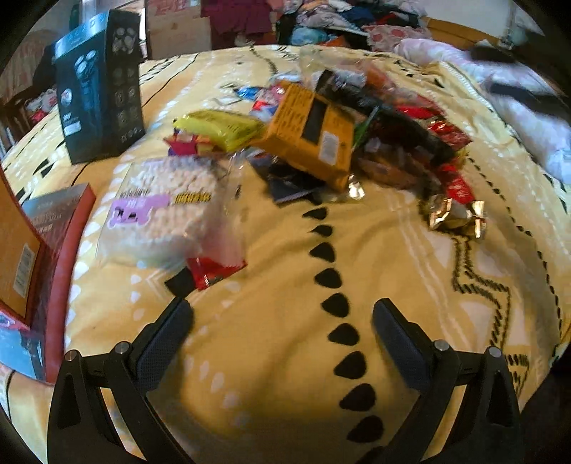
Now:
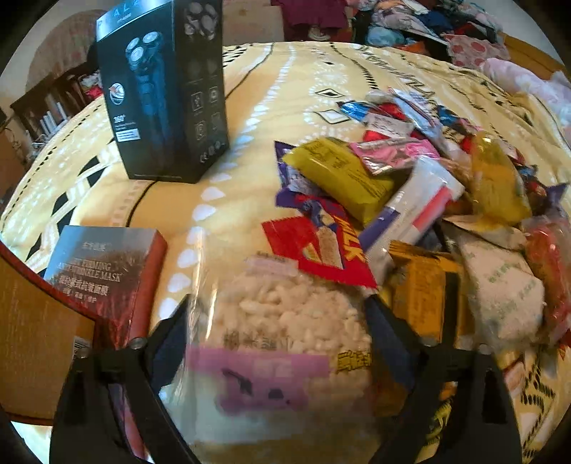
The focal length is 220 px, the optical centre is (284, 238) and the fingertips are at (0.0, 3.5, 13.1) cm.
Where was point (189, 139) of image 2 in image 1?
[113, 123]
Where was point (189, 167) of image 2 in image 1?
[113, 146]
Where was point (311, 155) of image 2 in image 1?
[191, 117]
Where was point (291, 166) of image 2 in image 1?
[181, 130]
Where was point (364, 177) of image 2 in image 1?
[229, 123]
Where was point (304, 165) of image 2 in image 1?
[186, 124]
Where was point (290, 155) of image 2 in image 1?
[178, 121]
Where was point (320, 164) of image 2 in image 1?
[197, 121]
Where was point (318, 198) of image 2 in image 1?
[195, 142]
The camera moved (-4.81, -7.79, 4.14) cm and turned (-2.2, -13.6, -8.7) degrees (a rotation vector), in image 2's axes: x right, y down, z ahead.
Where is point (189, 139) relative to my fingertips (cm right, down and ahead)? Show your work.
In image 1: (113, 123)
Lens distortion: too large to triangulate
Depth by eye ≈ 15.4 cm
Right of the camera ≈ -7.7 cm
Down from the camera ≈ -8.0 cm
From the fingertips = (right, down, depth) - fingertips = (-7.7, -8.0, 15.4) - (0.0, 3.5, 13.1) = (-7.7, -11.5, 2.3) cm
If I closed now, would that point be between the fingertips? no
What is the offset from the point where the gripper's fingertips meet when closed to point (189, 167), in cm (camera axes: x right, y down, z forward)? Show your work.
In image 1: (113, 146)
Lens distortion: too large to triangulate
Depth by eye ≈ 16.8 cm
Right of the camera ≈ -8.1 cm
Down from the camera ≈ -6.0 cm
From the fingertips = (right, down, depth) - fingertips = (-8.1, -6.0, 16.8) - (0.0, 3.5, 13.1) = (-8.1, -9.5, 3.7) cm
If I closed now, would that point be between the fingertips? no
